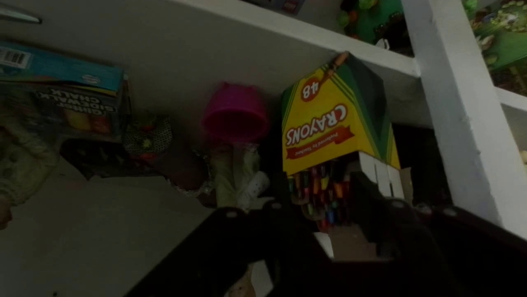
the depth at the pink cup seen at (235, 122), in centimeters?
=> It's 28.6 centimeters away.
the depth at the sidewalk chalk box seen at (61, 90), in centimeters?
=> It's 22.8 centimeters away.
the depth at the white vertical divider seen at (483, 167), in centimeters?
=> It's 19.6 centimeters away.
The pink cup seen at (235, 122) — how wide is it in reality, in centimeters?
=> Just about 5.4 centimeters.
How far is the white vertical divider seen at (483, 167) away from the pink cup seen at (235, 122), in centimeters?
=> Looks like 19.7 centimeters.
